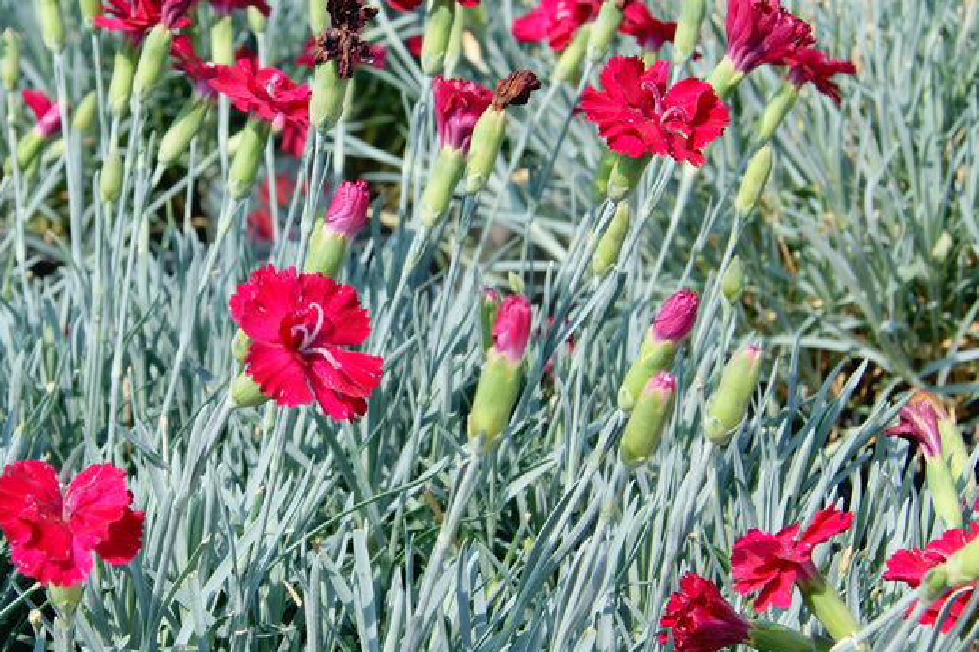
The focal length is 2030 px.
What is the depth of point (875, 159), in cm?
77.2
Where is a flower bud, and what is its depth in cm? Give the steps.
Location: (502, 371)
Edges: (483, 440), (519, 295)
Span in pixels = sqrt((519 - 483)^2 + (440 - 295)^2) = 149 px
Real span: about 3.5 cm
Distance from the camera = focal length * real span / span in pixels = 2030 * 3.5 / 149 = 47.7 cm
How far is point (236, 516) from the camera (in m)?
0.552
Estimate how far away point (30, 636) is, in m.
0.576
